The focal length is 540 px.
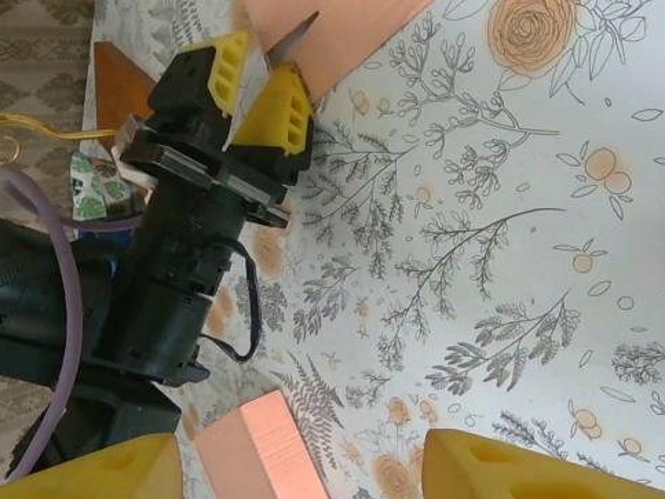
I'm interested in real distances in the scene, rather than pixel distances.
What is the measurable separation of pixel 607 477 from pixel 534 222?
0.188 meters

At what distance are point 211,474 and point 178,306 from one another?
12.50 inches

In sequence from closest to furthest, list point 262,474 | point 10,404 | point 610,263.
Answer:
point 610,263, point 262,474, point 10,404

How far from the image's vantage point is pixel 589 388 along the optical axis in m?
0.247

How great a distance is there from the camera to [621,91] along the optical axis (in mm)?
210

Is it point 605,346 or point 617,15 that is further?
point 605,346

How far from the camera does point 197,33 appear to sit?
438 millimetres

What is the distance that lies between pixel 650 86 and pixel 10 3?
628mm

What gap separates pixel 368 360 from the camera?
0.365 metres

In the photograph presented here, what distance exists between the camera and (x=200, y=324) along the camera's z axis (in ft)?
0.967

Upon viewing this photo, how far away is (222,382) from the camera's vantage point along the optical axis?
0.560 metres

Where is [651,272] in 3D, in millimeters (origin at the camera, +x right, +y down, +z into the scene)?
(124, 9, 216)

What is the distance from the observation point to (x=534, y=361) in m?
0.266

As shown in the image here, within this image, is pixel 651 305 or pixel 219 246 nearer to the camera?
pixel 651 305

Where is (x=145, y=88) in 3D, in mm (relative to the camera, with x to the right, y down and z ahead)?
(-180, -155, 506)

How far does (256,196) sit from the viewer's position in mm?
300

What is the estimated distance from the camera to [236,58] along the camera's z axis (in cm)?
29.4

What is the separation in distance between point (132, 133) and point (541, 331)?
0.234 meters

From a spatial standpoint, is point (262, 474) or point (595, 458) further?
point (262, 474)

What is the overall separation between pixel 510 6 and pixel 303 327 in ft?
0.866

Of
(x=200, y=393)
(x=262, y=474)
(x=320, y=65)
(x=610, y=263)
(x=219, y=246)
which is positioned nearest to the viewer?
(x=610, y=263)

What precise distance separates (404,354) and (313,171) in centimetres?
13.4

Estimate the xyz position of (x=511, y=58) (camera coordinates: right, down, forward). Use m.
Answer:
(0.078, -0.083, 0.239)
